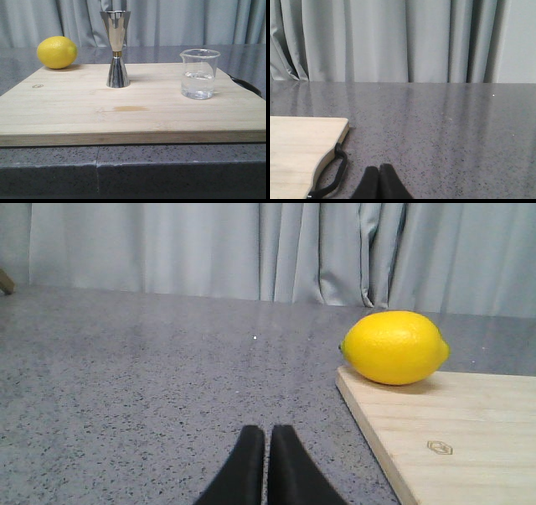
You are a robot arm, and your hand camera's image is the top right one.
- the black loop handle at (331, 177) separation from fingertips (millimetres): 186
